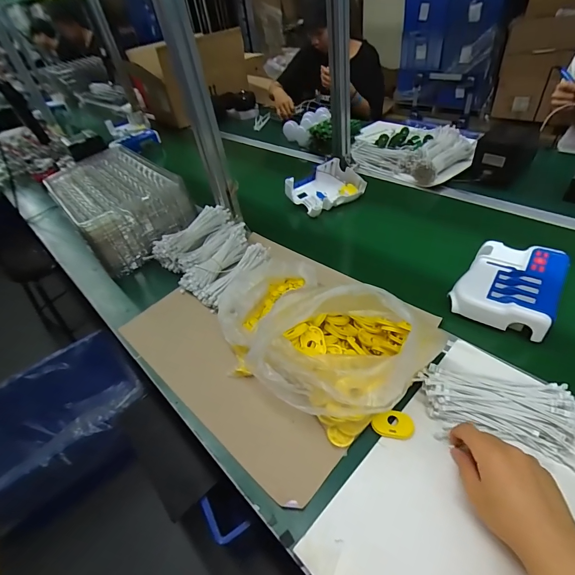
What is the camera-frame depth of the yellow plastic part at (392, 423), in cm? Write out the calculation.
Opposite edges: (371, 421), (414, 429)
Physical size parallel to the image plane ≈ 6.0 cm
Apparent size = √((414 - 371)² + (429 - 421)²) = 44 px
Focal length ≈ 330 px
Distance = focal length × physical size / apparent size = 330 × 6.0 / 44 = 45.0 cm
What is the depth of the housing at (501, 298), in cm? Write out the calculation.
Opposite edges: (455, 283), (555, 319)
Physical size parallel to the image plane ≈ 18.1 cm
Apparent size = √((555 - 455)² + (319 - 283)²) = 106 px
Distance = focal length × physical size / apparent size = 330 × 18.1 / 106 = 56.3 cm
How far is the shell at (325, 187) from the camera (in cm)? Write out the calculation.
Opposite edges: (292, 202), (358, 174)
Physical size parallel to the image plane ≈ 19.9 cm
Apparent size = √((358 - 292)² + (202 - 174)²) = 72 px
Distance = focal length × physical size / apparent size = 330 × 19.9 / 72 = 91.2 cm
